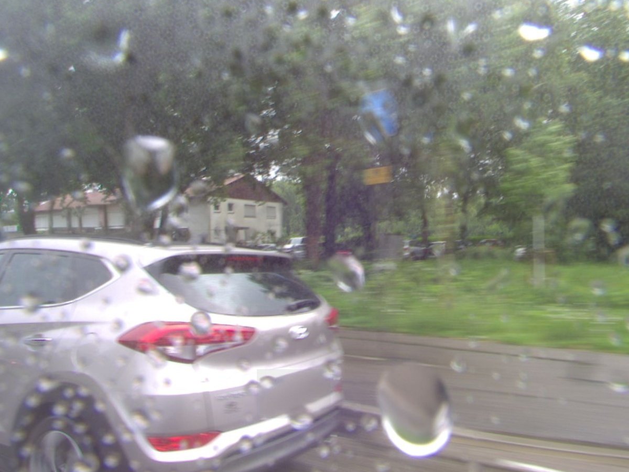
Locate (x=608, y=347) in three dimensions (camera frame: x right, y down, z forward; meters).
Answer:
(4.07, 1.49, 6.90)

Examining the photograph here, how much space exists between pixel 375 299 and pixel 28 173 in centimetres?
1171

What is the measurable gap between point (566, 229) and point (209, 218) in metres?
36.9

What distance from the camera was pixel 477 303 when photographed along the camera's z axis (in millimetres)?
10419

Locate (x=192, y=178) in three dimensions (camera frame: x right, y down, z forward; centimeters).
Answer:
(-596, -270, 2552)

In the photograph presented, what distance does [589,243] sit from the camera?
78.7ft

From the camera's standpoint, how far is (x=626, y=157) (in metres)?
24.8

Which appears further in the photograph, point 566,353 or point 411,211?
point 411,211

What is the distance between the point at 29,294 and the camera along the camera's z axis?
124 inches

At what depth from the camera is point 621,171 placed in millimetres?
23165

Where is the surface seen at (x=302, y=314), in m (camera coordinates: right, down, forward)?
(-0.06, 0.38, 2.62)

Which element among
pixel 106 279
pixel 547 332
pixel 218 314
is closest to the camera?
pixel 218 314

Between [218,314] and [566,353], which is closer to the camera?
[218,314]

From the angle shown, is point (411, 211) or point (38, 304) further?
point (411, 211)

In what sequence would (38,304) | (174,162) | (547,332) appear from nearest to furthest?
(38,304) → (547,332) → (174,162)

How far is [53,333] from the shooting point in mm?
2751

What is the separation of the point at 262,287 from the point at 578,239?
81.0 feet

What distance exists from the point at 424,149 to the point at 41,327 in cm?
1504

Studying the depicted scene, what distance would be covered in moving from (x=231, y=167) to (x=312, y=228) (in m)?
7.47

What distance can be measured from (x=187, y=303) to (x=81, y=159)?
570 inches

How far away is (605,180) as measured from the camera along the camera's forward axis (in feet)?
77.6

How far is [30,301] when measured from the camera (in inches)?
127

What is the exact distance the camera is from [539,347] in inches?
289
